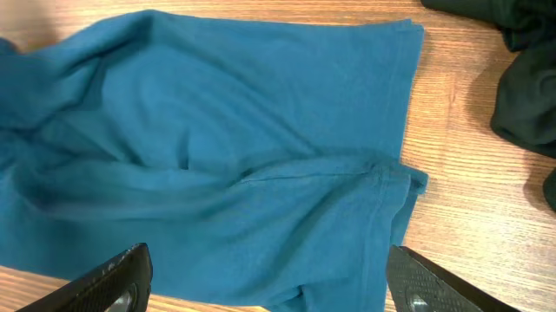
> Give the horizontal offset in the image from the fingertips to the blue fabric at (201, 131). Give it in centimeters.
left 8.1
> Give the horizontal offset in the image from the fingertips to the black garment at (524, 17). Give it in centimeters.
right 20.9
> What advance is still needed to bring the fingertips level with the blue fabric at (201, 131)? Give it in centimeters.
21.7
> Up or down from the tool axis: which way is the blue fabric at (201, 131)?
down
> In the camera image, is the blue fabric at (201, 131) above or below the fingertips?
above
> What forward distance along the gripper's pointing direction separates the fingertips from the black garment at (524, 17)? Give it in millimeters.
193
